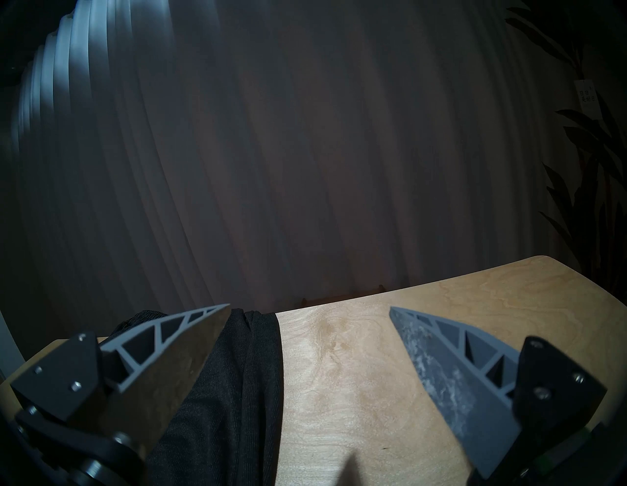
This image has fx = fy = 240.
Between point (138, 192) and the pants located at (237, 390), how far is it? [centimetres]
It comes to 121.4 cm.
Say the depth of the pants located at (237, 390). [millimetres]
Somewhere near 221 mm.
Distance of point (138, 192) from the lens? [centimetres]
That's 107.8 cm.
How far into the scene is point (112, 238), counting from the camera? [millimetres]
About 1185 mm.
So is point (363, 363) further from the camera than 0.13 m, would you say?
Yes.
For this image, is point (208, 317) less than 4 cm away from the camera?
No.
